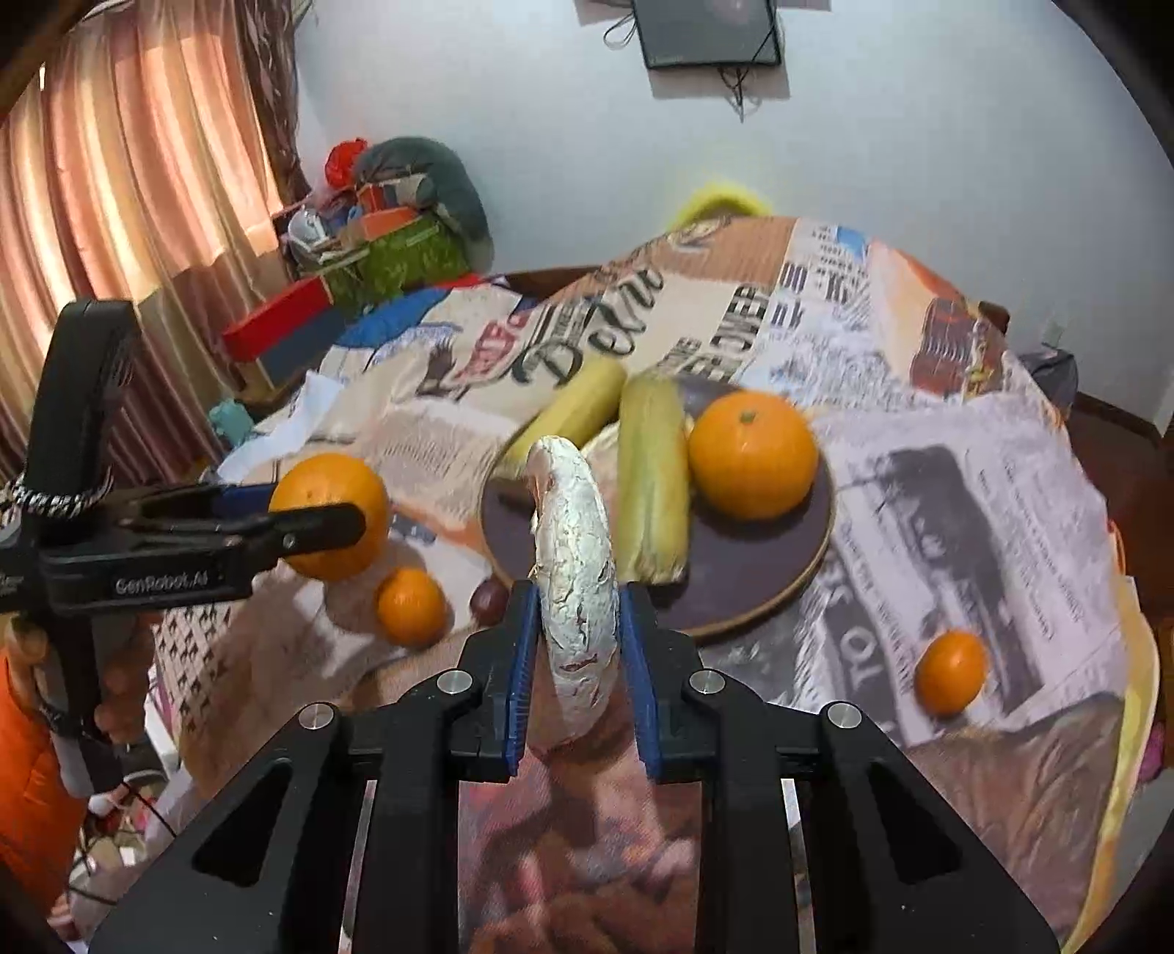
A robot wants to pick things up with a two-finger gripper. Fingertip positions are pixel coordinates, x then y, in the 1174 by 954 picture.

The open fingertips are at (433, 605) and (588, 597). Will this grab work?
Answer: No

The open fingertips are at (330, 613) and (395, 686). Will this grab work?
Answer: No

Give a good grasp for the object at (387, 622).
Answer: [[371, 650], [459, 578]]

